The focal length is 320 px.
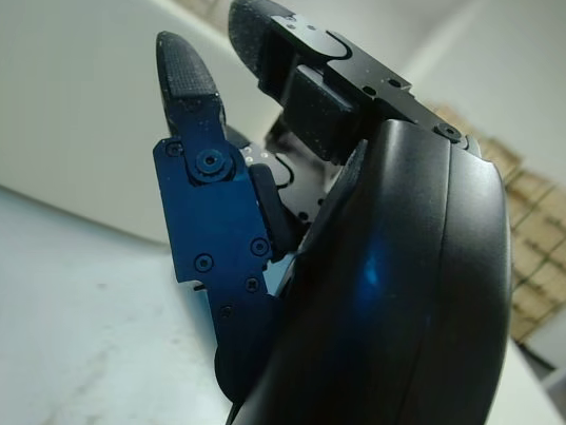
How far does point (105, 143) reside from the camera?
0.683 ft

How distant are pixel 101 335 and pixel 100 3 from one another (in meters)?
0.18

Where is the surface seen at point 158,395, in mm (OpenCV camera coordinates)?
(-65, 96, 173)

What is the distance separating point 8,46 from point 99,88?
4.6 cm

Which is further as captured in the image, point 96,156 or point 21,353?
point 96,156

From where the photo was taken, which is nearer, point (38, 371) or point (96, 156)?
point (38, 371)

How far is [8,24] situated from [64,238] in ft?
0.41

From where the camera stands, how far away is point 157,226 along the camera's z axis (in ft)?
0.83

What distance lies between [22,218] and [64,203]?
0.087ft

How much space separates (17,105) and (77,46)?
52 millimetres

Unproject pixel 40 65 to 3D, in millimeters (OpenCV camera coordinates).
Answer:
(-136, -82, 175)

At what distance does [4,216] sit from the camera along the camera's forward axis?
194 millimetres

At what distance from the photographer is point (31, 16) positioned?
6.31 inches

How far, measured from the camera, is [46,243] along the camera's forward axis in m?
0.20

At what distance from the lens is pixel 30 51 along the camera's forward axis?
0.17 metres

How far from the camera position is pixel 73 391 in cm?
15.1

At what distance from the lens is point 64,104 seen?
0.19 metres

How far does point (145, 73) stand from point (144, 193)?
0.09 m

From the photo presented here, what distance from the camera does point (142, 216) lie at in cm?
24.4

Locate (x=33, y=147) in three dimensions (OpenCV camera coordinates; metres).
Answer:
(-0.156, -0.041, 0.198)
